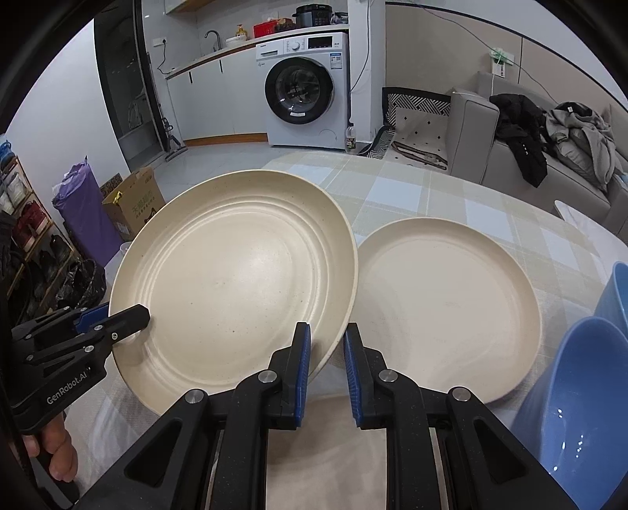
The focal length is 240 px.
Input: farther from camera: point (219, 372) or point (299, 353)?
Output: point (219, 372)
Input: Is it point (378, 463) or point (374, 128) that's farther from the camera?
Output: point (374, 128)
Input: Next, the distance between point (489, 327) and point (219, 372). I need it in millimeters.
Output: 230
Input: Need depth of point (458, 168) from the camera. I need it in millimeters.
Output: 1151
